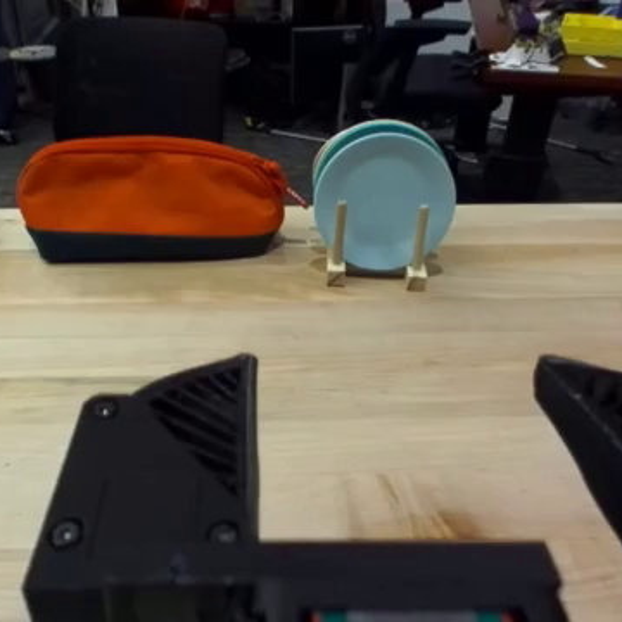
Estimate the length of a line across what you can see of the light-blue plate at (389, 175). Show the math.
Real size: about 11.4 cm
Edge pixels: (320, 233), (449, 168)
Apparent size = sqrt((449 - 320)^2 + (233 - 168)^2) = 144 px
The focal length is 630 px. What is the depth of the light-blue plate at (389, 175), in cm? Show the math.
Depth = focal length * real size / apparent size = 630 * 11.4 / 144 = 49.9 cm
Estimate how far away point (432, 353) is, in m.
0.468
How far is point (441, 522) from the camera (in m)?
0.349
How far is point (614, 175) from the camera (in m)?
2.680
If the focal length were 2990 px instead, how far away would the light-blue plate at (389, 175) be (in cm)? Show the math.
Depth = focal length * real size / apparent size = 2990 * 11.4 / 144 = 236.7 cm
